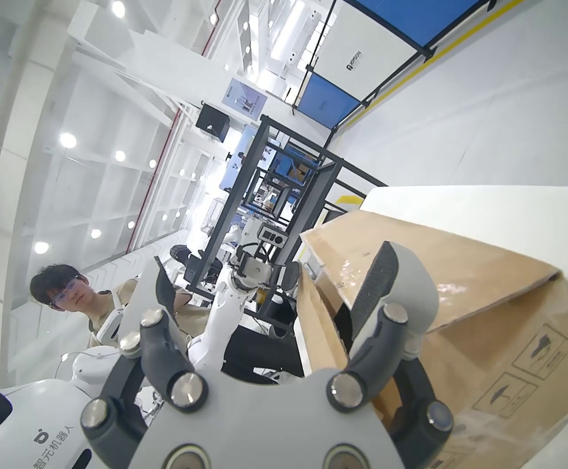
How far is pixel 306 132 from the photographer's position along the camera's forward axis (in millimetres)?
3467

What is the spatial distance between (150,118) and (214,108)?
208.0 cm

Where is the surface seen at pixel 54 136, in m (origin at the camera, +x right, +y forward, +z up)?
(-3.081, 2.701, 1.389)

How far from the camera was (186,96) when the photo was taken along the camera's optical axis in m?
3.162

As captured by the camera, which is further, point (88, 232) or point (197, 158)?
point (197, 158)

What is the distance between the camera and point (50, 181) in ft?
9.314

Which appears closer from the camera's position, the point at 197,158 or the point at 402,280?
the point at 402,280

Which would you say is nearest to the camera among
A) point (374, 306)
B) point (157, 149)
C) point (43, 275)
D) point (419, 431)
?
point (419, 431)

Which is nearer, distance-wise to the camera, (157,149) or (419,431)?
(419,431)

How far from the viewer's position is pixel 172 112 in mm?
4942

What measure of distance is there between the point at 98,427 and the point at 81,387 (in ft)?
1.966

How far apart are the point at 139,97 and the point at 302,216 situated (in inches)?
176.62

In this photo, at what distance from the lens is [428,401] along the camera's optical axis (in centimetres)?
6.3

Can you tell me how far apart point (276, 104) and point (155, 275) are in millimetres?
3885

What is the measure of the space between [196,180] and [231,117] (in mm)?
2800

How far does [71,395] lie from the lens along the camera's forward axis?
39.5 cm

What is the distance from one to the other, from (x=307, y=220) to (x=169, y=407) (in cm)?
84.0

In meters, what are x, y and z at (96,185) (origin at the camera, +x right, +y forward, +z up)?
(-3.258, 3.680, 0.898)

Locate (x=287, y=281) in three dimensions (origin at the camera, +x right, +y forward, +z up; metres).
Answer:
(0.015, 0.383, -0.083)

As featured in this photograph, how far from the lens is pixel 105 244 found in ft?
14.565

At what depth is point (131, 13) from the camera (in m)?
2.663

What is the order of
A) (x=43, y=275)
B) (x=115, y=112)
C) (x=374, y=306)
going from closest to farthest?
(x=374, y=306) < (x=43, y=275) < (x=115, y=112)

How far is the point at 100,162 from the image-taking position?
359.1 cm
